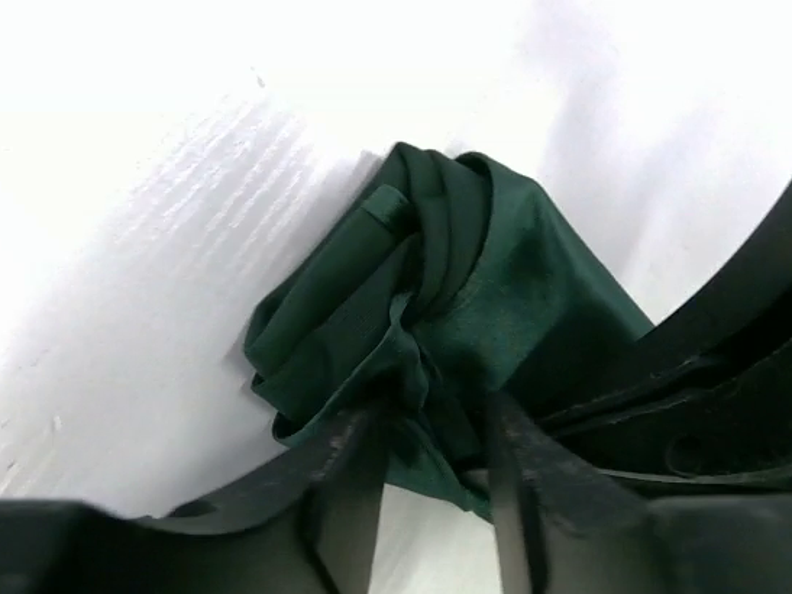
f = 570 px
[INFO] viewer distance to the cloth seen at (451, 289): 14.9 centimeters
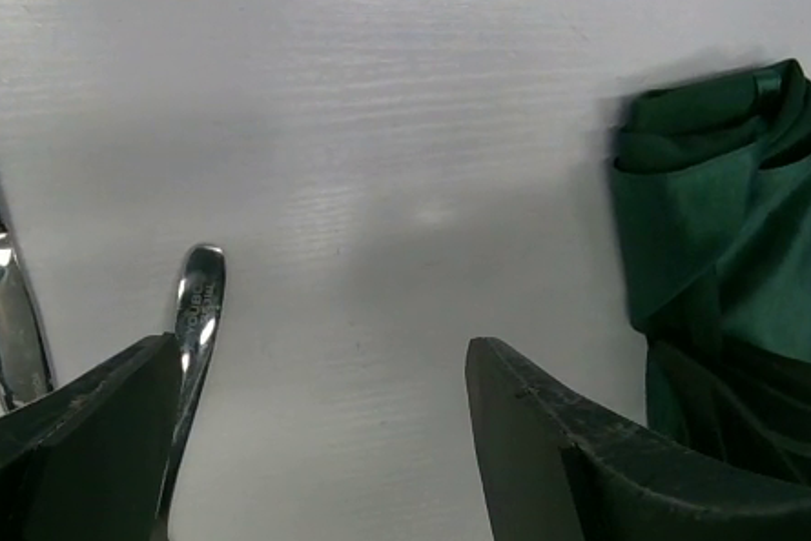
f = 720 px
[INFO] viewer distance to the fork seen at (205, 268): 22.1 centimeters
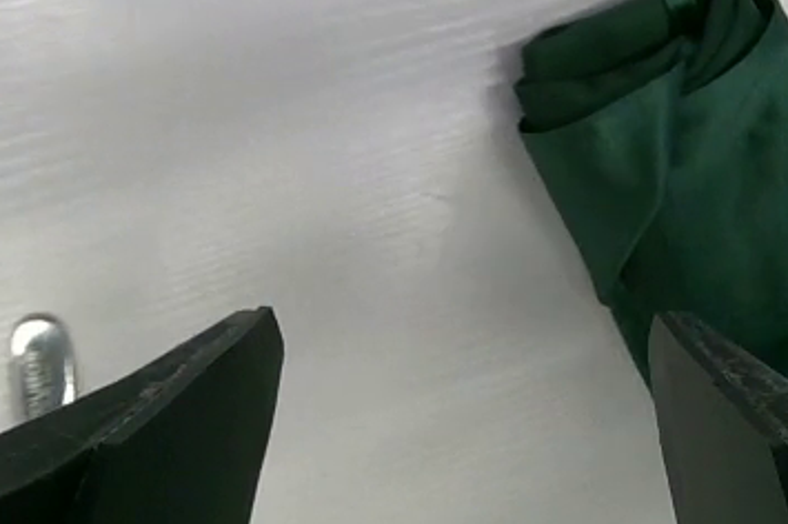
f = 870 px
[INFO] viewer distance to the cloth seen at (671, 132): 24.4 centimeters
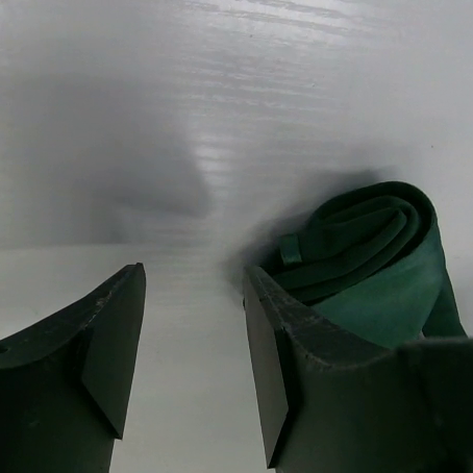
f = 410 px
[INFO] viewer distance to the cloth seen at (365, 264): 15.8 centimeters
